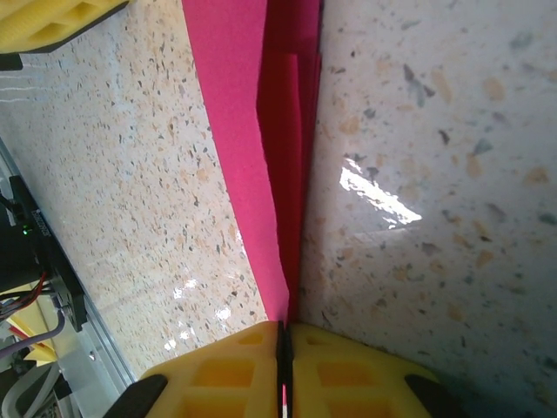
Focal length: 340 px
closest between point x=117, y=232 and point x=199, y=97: point x=199, y=97
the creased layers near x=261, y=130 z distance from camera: 0.073 m
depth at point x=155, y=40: 0.104 m
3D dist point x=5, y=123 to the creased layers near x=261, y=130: 0.424 m
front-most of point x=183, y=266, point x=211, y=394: point x=211, y=394
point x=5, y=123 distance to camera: 0.367 m
